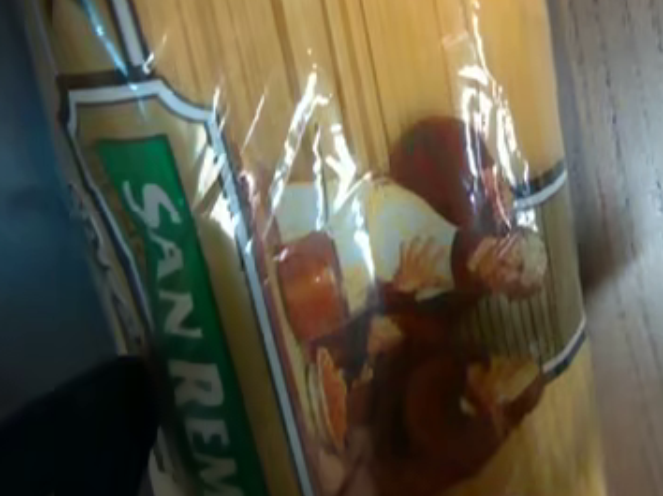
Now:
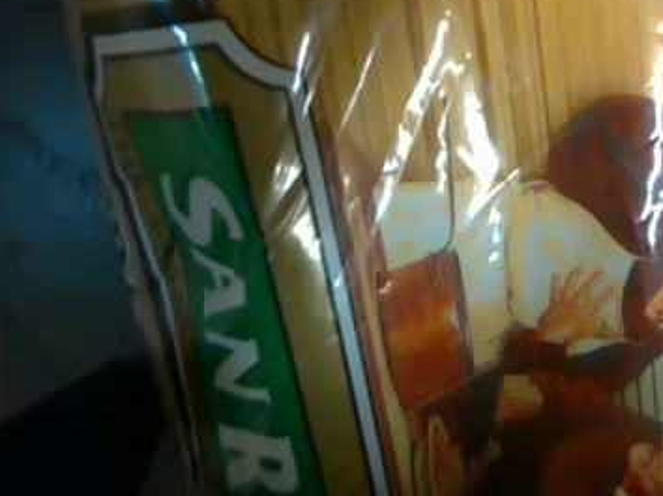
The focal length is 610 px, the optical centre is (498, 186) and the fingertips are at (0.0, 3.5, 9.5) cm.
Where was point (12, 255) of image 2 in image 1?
out of view
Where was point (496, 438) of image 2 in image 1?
[369, 364]
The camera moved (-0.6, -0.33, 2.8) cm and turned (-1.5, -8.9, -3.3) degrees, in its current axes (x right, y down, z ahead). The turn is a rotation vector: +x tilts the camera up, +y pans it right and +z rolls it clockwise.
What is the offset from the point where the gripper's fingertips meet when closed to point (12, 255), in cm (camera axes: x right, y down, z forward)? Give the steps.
Match in image 1: out of view, so can't triangulate
Depth by eye ~ 9.3 cm
Right of the camera = (x - centre x) * depth / focal length = (12 - 498) * 9.3 / 610 = -7.4 cm
Down from the camera = (y - centre y) * depth / focal length = (255 - 186) * 9.3 / 610 = 1.1 cm
From the fingertips = (right, down, depth) - fingertips = (-7.4, 1.1, 9.3) - (0.0, 3.5, 9.5) = (-7.4, -2.4, -0.2) cm
Would closing now pinch that exact spot? no
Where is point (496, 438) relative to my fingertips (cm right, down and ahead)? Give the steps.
Match in image 1: (369, 364)
Lens distortion: small
With the camera's turn undone = (369, 364) rotated by (1.5, 8.9, 3.3) degrees = (457, 338)
Shift in y = 338 - 438 = -100 px
Pixels from centre = 338 - 186 = 152 px
Depth = (focal length * move down - pixels from centre * move ahead) / shift = (610 * (-0.33) - 152 * 2.8) / (-100) = (-201.3 - 425.6) / (-100) = -626.9 / (-100) = 6.3 cm
Right of the camera = (x - centre x) * depth / focal length = (496 - 498) * 6.3 / 610 = 0.0 cm
Down from the camera = (y - centre y) * depth / focal length = (438 - 186) * 6.3 / 610 = 2.6 cm
From the fingertips = (right, down, depth) - fingertips = (0.0, 2.6, 6.3) - (0.0, 3.5, 9.5) = (0.0, -0.9, -3.2) cm
Would closing now pinch that exact spot? no
